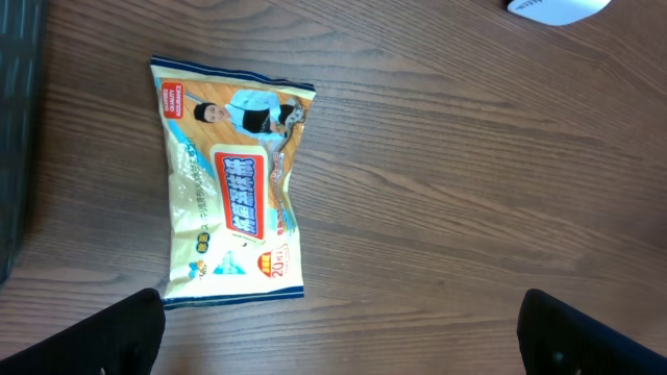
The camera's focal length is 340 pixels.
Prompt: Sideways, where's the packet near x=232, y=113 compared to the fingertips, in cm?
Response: 8.4 cm left

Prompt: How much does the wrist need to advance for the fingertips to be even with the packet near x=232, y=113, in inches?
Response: 8.1 in

